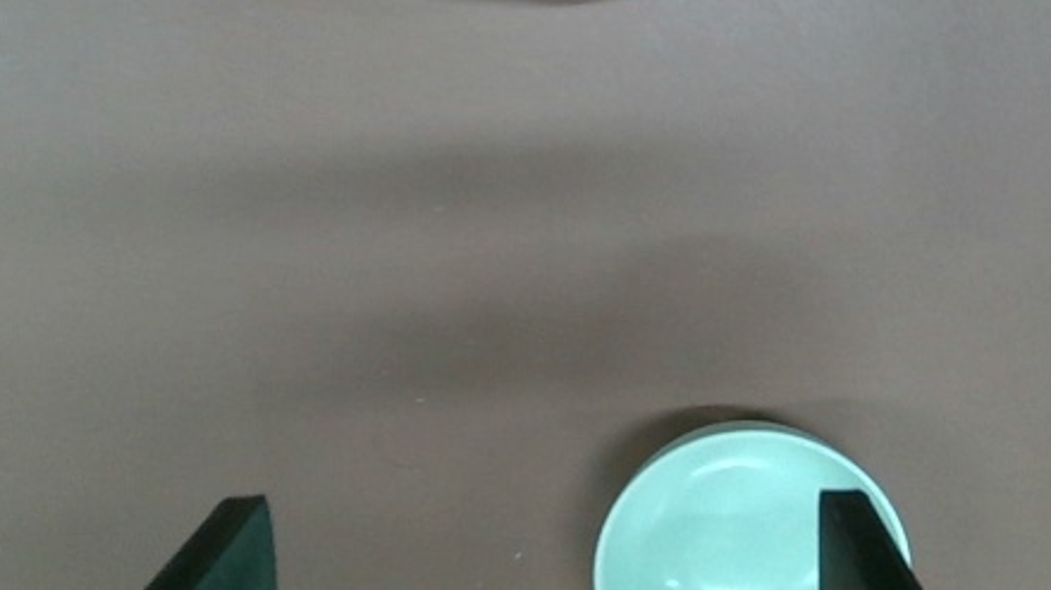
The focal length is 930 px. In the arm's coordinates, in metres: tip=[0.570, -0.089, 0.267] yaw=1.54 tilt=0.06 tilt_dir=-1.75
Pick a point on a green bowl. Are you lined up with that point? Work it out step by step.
Green bowl: at (705, 581)
Spot straight below the gripper: (615, 241)
Gap right in the image ~ 0.042 m
Gap up in the image ~ -0.160 m
Image right, in the arm's axes = (cos(yaw), sin(yaw)) = (cos(1.54), sin(1.54)) = (0.031, 1.000)
Image up, in the arm's axes = (-sin(yaw), cos(yaw)) = (-1.000, 0.031)
Move = gap right * image right + gap up * image up = 0.042 * (0.031, 1.000) + (-0.160) * (-1.000, 0.031) = (0.161, 0.037) m
Target = tip + move = (0.570, -0.089) + (0.161, 0.037) = (0.731, -0.052) m
Distance to move = sqrt(0.161**2 + 0.037**2) = 0.165 m
Lined up (within 0.02 m)? 0.165 >= 0.02, so no
